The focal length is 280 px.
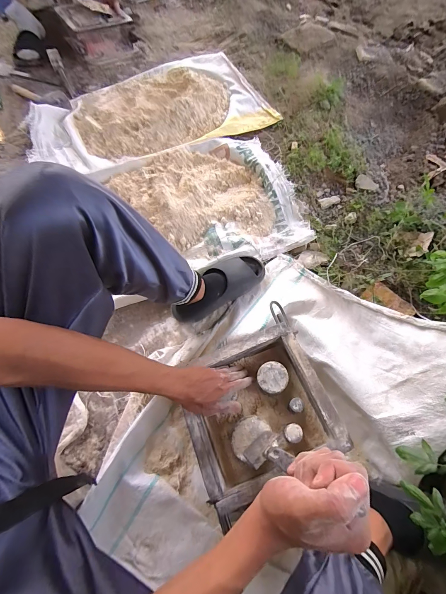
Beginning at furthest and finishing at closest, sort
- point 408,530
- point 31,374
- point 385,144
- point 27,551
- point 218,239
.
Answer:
point 385,144
point 218,239
point 408,530
point 27,551
point 31,374

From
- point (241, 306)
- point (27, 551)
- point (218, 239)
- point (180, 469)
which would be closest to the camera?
point (27, 551)

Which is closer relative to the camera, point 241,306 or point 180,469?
point 180,469

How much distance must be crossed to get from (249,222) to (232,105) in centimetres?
51.7

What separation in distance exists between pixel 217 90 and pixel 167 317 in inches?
35.55

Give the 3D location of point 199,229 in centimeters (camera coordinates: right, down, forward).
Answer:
(-5.9, -19.1, 81.4)

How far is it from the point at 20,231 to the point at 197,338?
0.454 meters

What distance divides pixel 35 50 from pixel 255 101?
90.2 cm

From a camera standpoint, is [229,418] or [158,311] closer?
[229,418]

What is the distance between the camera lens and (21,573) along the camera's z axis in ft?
1.024

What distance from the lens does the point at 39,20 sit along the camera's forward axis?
121.0 centimetres

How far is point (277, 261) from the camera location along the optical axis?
776mm

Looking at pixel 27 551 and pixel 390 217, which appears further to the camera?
pixel 390 217

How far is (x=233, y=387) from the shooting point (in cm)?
50.7

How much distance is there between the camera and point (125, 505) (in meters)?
0.545

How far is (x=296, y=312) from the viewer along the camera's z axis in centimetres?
66.6

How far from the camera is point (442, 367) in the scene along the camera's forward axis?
18.21 inches

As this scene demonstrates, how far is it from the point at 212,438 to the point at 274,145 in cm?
93.7

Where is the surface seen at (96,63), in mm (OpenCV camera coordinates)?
(-500, -941, 1186)

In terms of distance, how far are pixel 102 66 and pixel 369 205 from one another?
1210 millimetres

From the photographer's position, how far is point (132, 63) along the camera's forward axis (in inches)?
48.61

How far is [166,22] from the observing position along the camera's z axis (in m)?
1.361

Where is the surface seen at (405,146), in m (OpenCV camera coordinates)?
(0.650, -0.529, 0.950)
